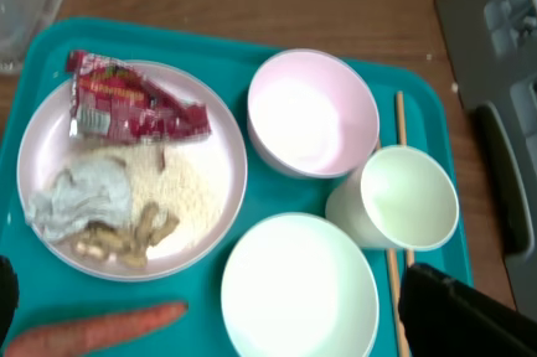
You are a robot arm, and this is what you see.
> Taking min over x of the image's centre point and the red snack wrapper, which would be picked, the centre or the object?
The object
> If a waterline drawn on the image rose steadily from its bottom edge, which of the red snack wrapper or the carrot would it reach last?
The red snack wrapper
> If you swept your eyes up from the bottom edge of the picture, which of the red snack wrapper or the carrot would you come to first?
The carrot
> Which side edge, left or right, could the red snack wrapper reach only after the longer sideways trip?
Right
